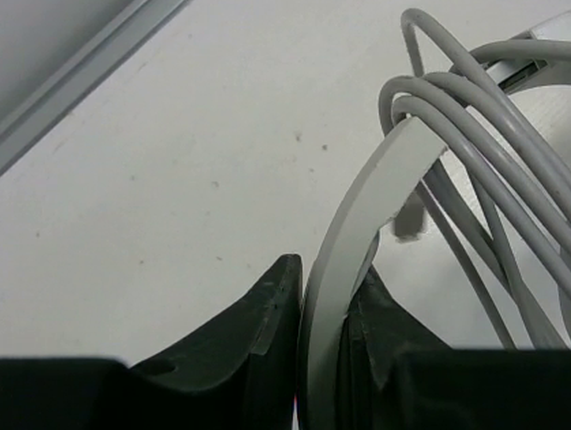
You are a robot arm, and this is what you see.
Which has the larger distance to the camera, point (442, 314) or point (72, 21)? point (72, 21)
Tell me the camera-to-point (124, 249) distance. 20.3 in
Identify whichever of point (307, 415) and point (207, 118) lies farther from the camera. point (207, 118)
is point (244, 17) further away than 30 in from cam no
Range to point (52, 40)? 22.2 in
